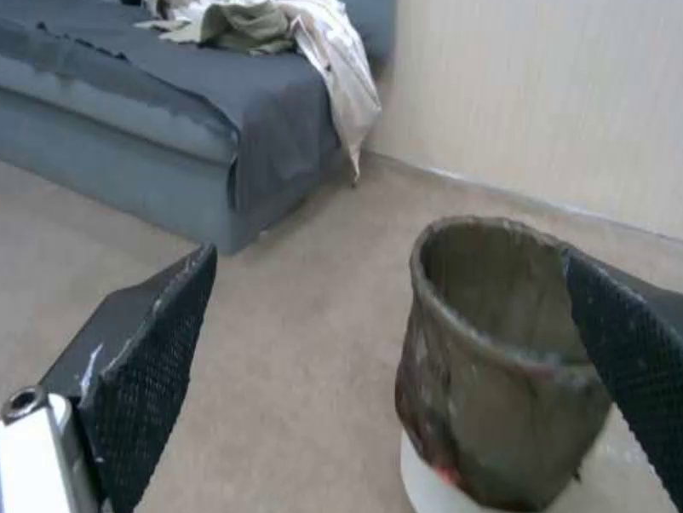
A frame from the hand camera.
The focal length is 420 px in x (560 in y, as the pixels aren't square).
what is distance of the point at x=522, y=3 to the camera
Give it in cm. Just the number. 118.6
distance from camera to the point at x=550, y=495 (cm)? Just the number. 43.4
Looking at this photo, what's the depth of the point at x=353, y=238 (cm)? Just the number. 102.5
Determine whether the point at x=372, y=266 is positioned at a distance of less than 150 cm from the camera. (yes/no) yes
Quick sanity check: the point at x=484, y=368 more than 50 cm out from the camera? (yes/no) no
